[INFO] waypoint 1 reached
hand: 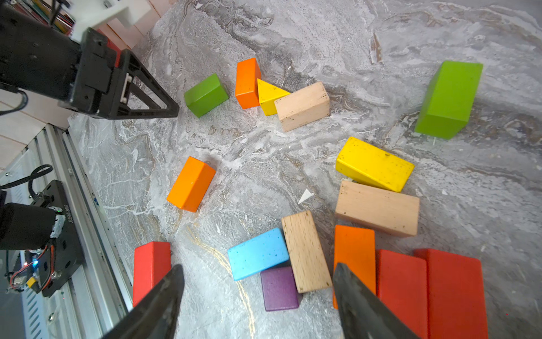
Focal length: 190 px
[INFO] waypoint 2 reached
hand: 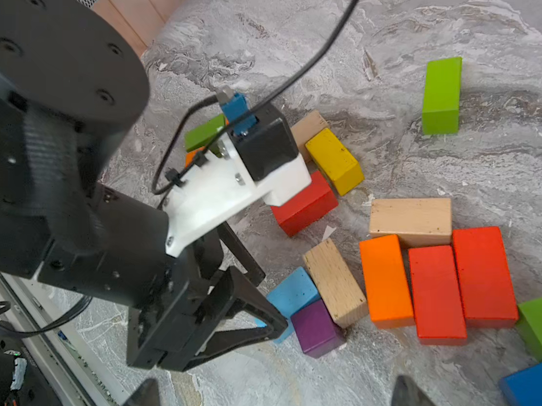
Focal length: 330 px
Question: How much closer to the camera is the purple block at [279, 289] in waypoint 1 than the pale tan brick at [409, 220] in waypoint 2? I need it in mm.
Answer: 92mm

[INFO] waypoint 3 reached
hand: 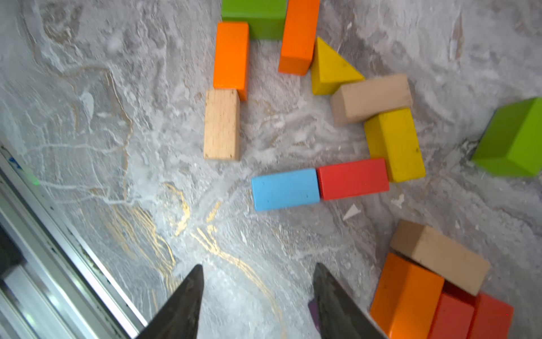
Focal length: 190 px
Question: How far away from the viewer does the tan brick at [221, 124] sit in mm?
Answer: About 170mm

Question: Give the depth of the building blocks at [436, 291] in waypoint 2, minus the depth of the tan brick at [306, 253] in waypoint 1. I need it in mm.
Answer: 60mm

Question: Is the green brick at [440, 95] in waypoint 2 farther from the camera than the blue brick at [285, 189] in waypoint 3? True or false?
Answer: True

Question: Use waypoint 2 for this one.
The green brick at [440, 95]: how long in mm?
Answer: About 68mm

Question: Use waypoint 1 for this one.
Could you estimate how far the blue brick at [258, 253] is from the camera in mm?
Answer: About 180mm

